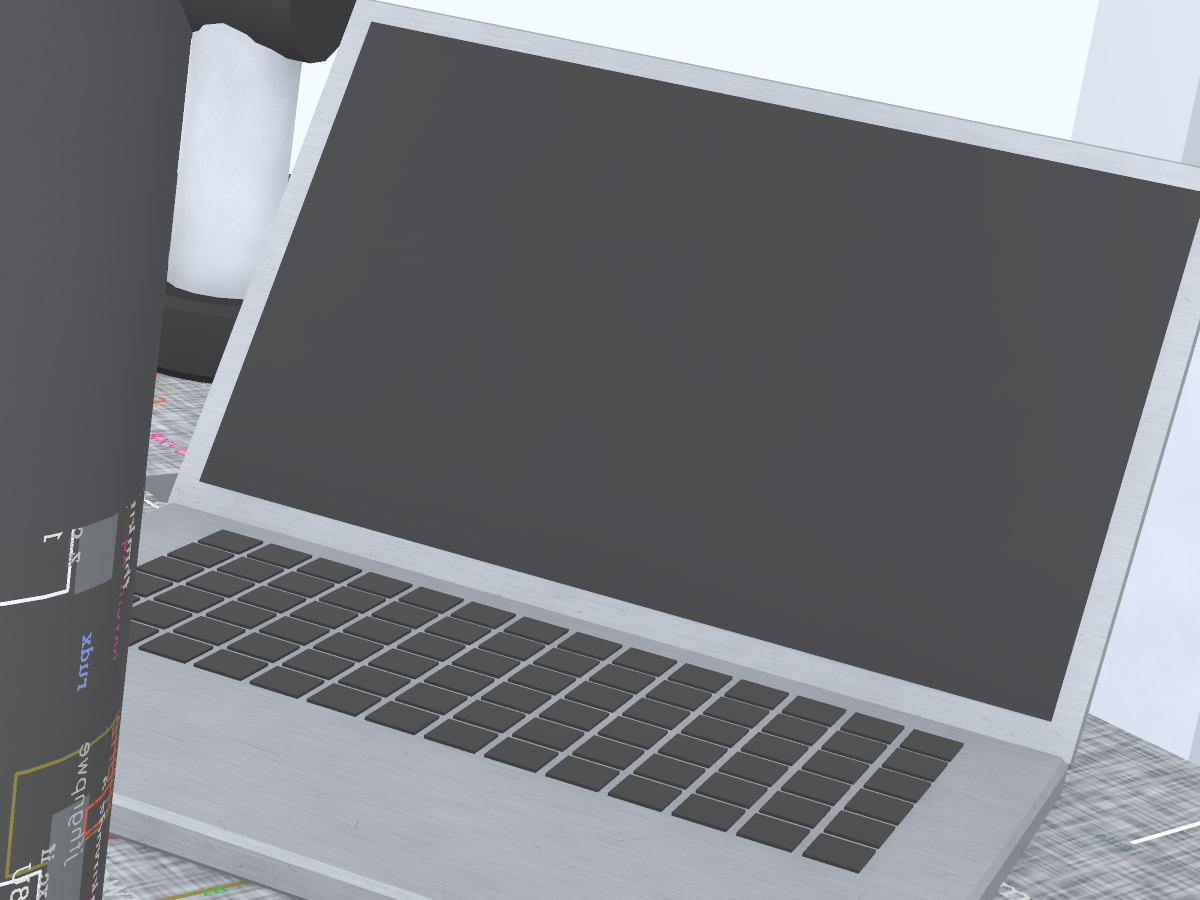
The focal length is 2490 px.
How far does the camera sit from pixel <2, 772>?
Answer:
Approximately 40 cm.
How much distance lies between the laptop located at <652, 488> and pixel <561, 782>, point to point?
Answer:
Approximately 16 cm.
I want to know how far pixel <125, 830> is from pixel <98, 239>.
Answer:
Approximately 29 cm.
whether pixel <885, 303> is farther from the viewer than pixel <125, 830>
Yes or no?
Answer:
Yes.
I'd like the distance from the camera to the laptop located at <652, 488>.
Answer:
Approximately 83 cm.
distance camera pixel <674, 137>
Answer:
Approximately 86 cm.
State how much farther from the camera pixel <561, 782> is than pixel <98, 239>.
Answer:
Approximately 30 cm.
